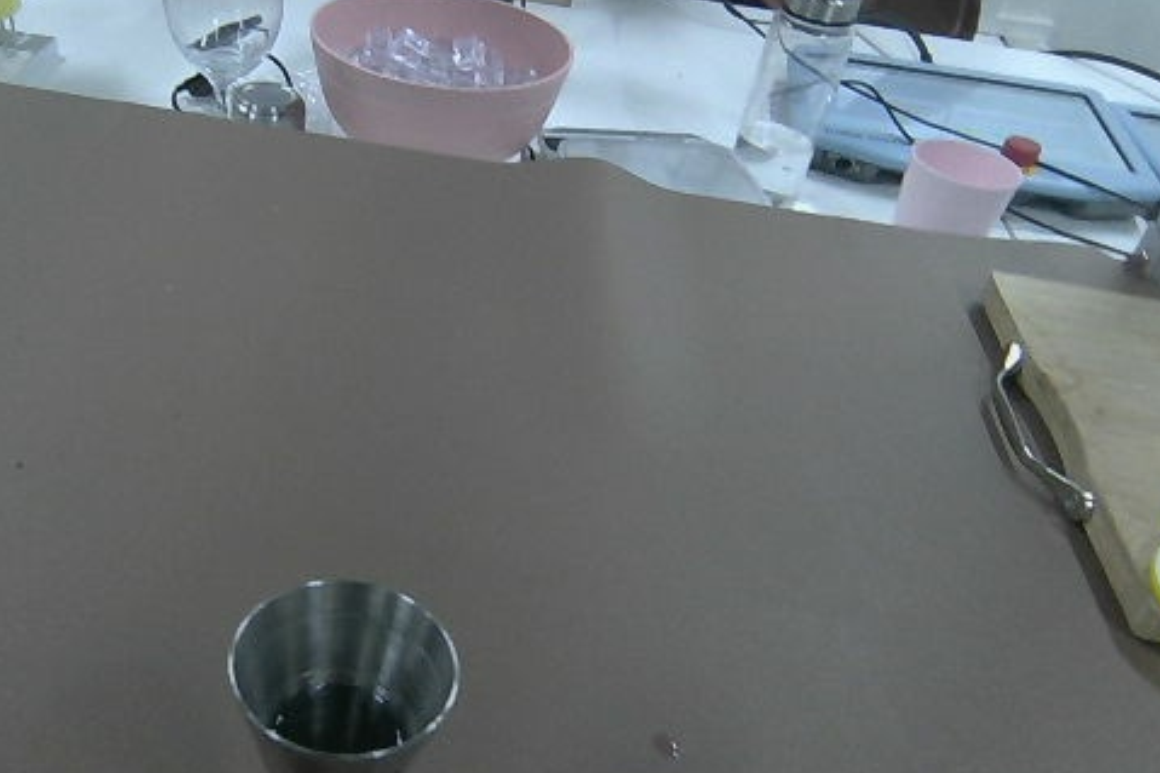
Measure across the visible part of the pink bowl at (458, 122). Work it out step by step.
Actual span ~ 17.5 cm
Opposite edges: (312, 49), (558, 90)
Span in the image = sqrt((558 - 312)**2 + (90 - 49)**2) = 249 px
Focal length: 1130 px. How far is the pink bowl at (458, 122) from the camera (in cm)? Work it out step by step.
Distance = focal length * actual span / span in the image = 1130 * 17.5 / 249 = 79.4 cm
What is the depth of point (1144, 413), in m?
0.503
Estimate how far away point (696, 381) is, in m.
0.519
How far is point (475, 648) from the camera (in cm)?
38.6
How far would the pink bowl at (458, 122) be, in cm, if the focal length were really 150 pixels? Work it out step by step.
Distance = focal length * actual span / span in the image = 150 * 17.5 / 249 = 10.5 cm
